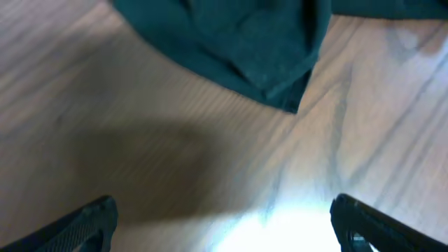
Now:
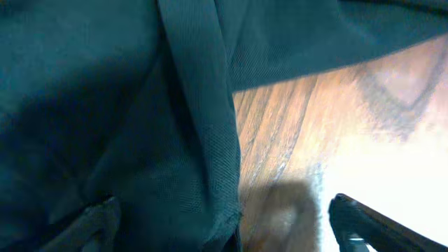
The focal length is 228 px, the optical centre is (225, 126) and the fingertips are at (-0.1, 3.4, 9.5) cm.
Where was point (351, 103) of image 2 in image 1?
[378, 39]
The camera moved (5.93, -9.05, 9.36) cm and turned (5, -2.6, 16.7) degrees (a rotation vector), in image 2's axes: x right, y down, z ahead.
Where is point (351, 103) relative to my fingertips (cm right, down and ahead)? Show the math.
Same point in image 1: (378, 39)
Lens distortion: small
Corrected for the turn = (378, 39) rotated by (-5, 2.6, -16.7) degrees = (358, 18)
Parallax in y = 18 - 103 = -85 px
Pixels from centre = 18 - 126 = -108 px
Depth = (focal length × move down - pixels from centre × move ahead) / parallax = (228 × (-9.05) - (-108) × 9.36) / (-85) = (-2063.4 - (-1010.88)) / (-85) = -1052.52 / (-85) = 12.4 cm
Right of the camera = (x - centre x) × depth / focal length = (351 - 225) × 12.4 / 228 = 6.9 cm
Down from the camera = (y - centre y) × depth / focal length = (103 - 126) × 12.4 / 228 = -1.3 cm
From the fingertips = (right, down, depth) - fingertips = (6.9, -1.3, 12.4) - (-0.1, 3.4, 9.5) = (7.0, -4.7, 2.9) cm
Is that point where the fingertips would close? no
